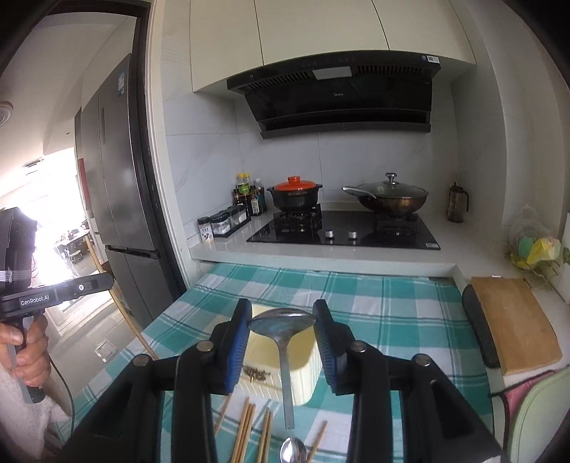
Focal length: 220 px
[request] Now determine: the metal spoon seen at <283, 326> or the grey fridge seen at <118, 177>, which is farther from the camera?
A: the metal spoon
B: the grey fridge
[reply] B
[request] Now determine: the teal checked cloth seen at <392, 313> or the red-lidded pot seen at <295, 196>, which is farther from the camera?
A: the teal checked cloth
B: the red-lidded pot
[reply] B
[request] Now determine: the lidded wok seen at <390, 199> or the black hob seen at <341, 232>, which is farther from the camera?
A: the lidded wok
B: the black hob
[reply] B
